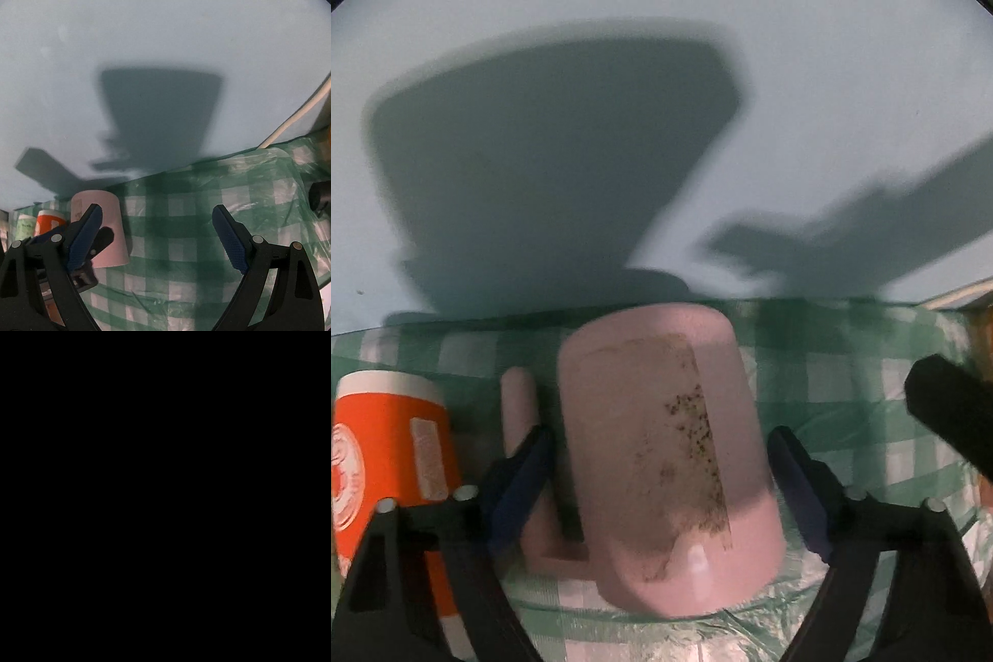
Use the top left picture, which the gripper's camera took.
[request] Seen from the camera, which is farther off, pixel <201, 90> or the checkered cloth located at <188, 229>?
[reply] The checkered cloth located at <188, 229> sits farther back.
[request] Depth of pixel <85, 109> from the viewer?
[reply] 0.099m from the camera.
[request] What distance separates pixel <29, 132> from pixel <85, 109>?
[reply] Roughly 0.067m in a straight line.
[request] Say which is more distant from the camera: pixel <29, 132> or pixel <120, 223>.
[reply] The more distant is pixel <120, 223>.
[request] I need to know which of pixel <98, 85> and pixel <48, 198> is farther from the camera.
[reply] Pixel <48, 198> sits farther back.
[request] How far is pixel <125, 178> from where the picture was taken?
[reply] It's about 0.221m away.
